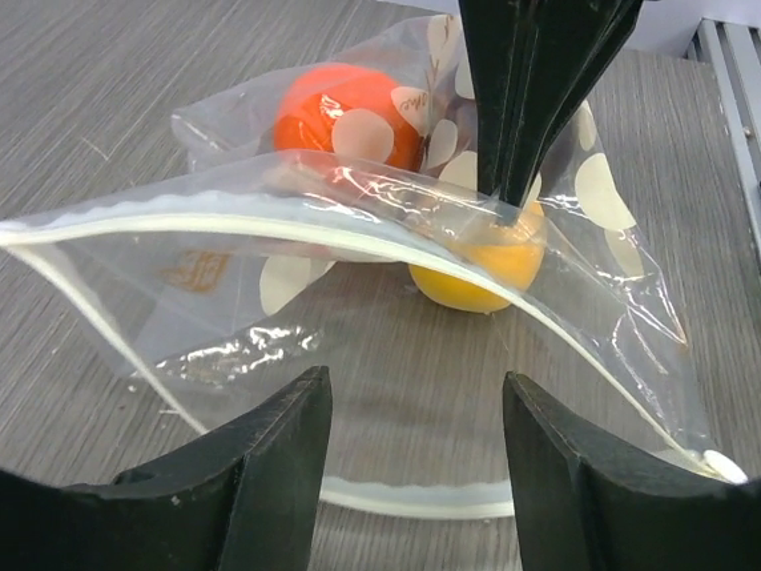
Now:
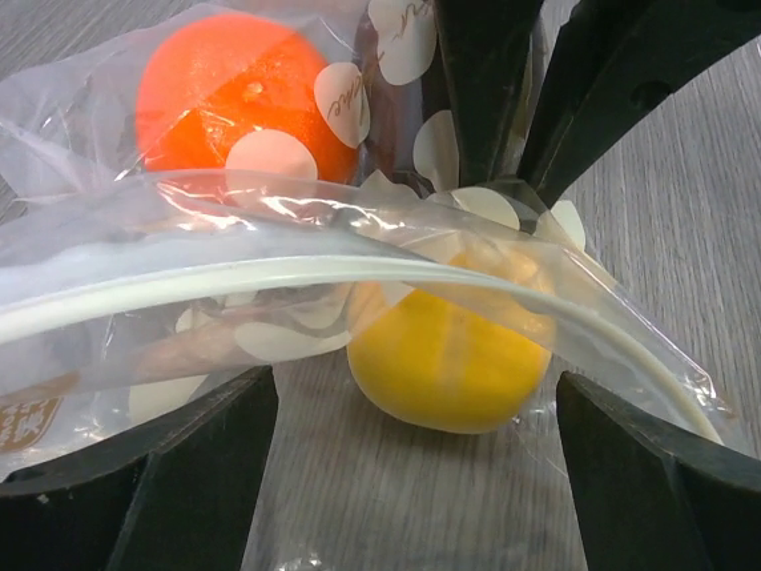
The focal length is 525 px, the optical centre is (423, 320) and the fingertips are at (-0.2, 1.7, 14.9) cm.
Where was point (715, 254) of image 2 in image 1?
[680, 265]
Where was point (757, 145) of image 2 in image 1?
[716, 184]
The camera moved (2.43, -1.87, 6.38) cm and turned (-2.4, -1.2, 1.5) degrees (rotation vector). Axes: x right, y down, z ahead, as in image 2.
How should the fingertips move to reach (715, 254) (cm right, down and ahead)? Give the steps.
Match in image 1: (680, 265)
Lens distortion: small, but the parallax is too slight for a reliable depth
Depth by eye ≈ 22.0 cm
Right of the camera ≈ 12.4 cm
Down from the camera ≈ -2.8 cm
Offset = (right, down, depth) - fingertips = (12.4, -2.8, 22.0) - (-0.2, 1.7, 14.9) = (12.6, -4.5, 7.1) cm
Would the fingertips close on that exact spot? no
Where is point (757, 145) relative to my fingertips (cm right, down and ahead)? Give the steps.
Match in image 1: (716, 184)
Lens distortion: small
Without the rotation = (716, 184) rotated by (2.4, 1.2, -1.5) degrees = (730, 150)
Shift in x = 730 - 757 = -27 px
Pixels from centre = 730 - 423 = 307 px
Depth = (focal length * move right - pixels from centre * move ahead) / shift = (525 * 2.43 - 307 * 6.38) / (-27) = (1275.75 - 1958.66) / (-27) = -682.91 / (-27) = 25.3 cm
Right of the camera ≈ 16.4 cm
Down from the camera ≈ -8.5 cm
Offset = (right, down, depth) - fingertips = (16.4, -8.5, 25.3) - (-0.2, 1.7, 14.9) = (16.6, -10.2, 10.4) cm
Would the fingertips close on that exact spot? no
